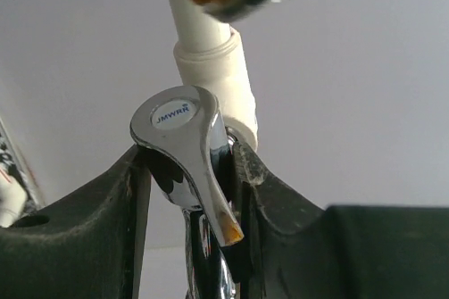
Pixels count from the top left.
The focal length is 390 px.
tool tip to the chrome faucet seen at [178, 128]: 3 cm
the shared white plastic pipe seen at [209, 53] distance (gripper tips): 5 cm
